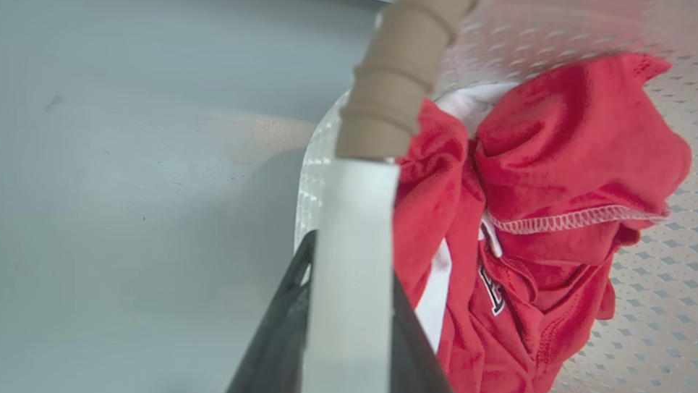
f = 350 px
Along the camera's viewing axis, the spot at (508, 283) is 17.4 centimetres out.
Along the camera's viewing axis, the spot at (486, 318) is 17.8 centimetres out.
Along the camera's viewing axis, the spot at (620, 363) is 21.8 centimetres out.
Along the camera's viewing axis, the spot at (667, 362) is 20.5 centimetres out.
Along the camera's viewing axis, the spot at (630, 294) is 22.7 centimetres out.
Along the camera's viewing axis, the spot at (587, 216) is 15.3 centimetres out.
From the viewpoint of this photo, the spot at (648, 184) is 14.3 centimetres away.
